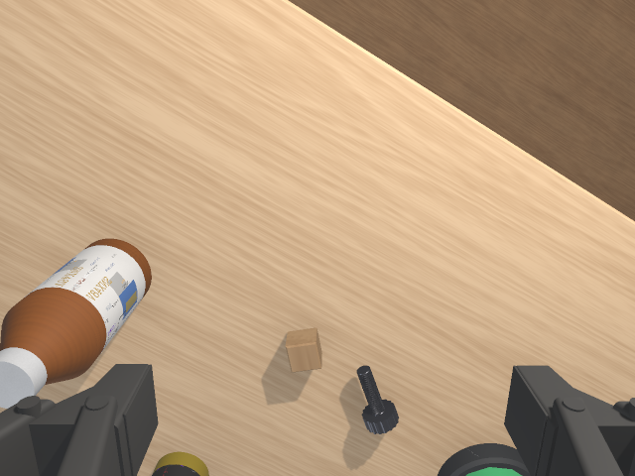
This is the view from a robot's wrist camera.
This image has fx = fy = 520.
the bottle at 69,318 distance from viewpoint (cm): 30.2
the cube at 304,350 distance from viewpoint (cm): 40.0
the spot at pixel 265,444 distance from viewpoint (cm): 46.3
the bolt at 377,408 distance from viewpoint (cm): 42.2
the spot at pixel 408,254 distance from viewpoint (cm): 39.6
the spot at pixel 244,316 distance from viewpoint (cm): 41.9
